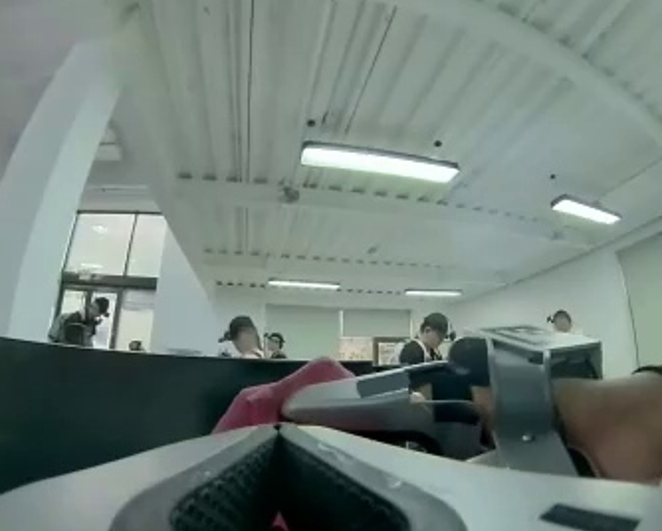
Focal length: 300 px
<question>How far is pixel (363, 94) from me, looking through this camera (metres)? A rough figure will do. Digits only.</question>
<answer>1.89</answer>
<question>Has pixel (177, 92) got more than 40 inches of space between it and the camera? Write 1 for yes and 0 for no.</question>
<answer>1</answer>
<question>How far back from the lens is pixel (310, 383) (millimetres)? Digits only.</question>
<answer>180</answer>
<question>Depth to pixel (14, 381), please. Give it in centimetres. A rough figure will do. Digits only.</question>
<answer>14</answer>
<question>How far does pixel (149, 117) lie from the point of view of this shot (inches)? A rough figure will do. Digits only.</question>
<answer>63</answer>
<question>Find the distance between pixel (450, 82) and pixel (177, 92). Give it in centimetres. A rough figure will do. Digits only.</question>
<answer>181</answer>
